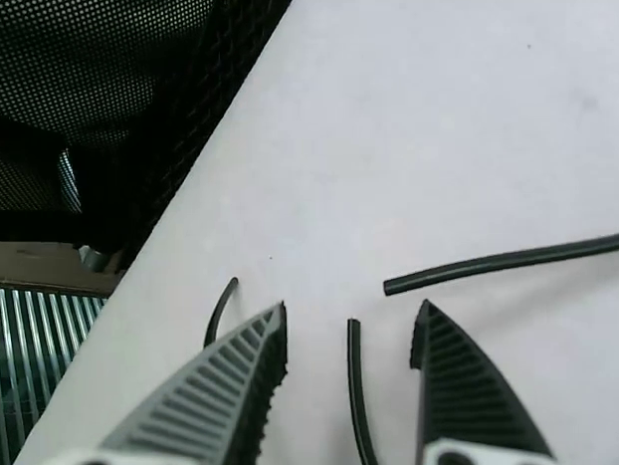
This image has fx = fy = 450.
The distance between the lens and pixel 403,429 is 129mm.
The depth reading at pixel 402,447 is 128mm.
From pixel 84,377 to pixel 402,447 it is 190mm.
